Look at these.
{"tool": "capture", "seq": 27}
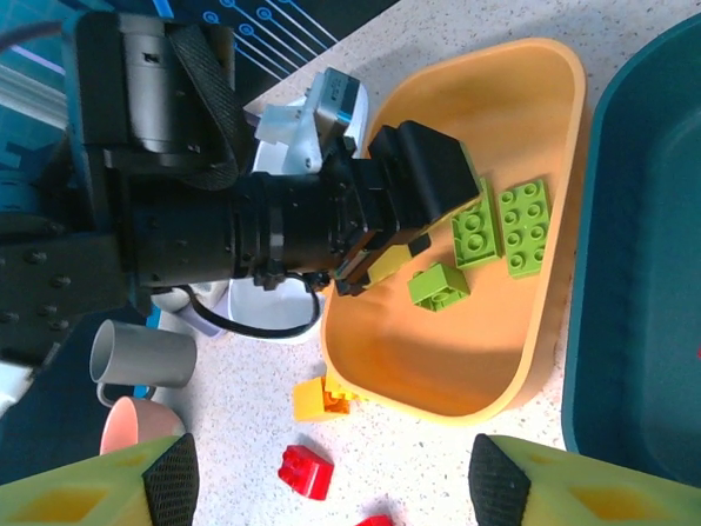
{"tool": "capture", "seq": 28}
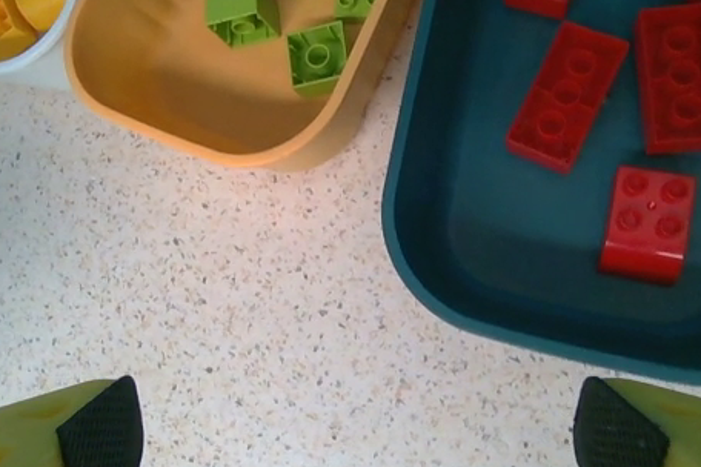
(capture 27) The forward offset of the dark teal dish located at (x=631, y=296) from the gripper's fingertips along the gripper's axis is 6.3 inches.
